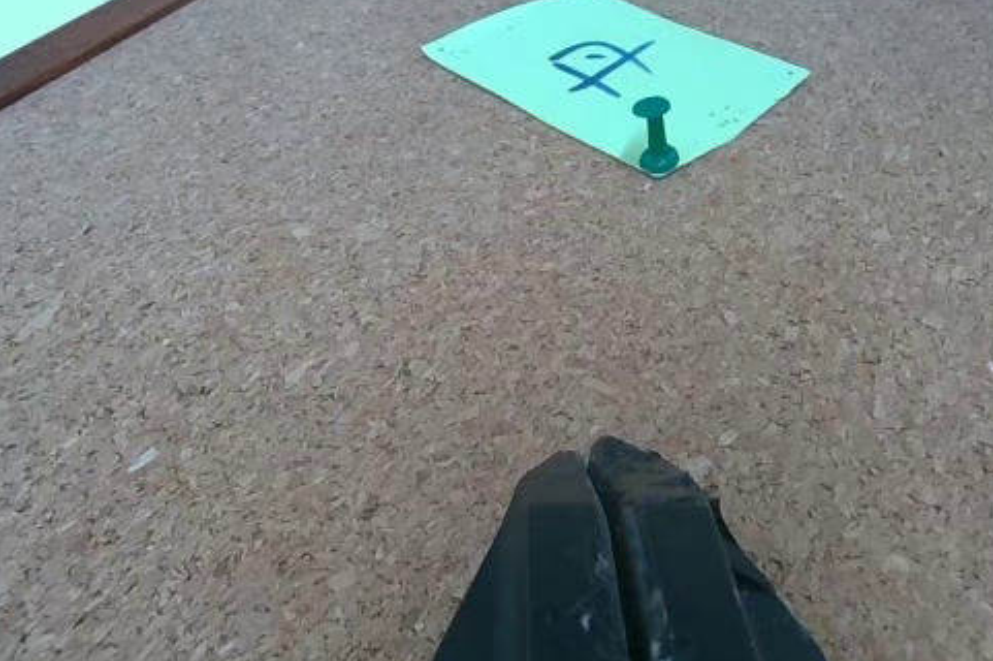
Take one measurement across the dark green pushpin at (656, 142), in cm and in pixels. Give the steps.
Real size: about 1.5 cm
Edge pixels: (650, 98), (661, 174)
Size in pixels = sqrt((661 - 650)^2 + (174 - 98)^2) = 77 px
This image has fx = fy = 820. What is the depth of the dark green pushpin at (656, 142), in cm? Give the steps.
Distance = focal length * real size / size in pixels = 820 * 1.5 / 77 = 16.0 cm
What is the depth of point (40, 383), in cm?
12.6
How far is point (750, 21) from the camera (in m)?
0.194
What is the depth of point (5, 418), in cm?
12.2
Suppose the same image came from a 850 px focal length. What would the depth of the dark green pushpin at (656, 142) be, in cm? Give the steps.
Distance = focal length * real size / size in pixels = 850 * 1.5 / 77 = 16.6 cm
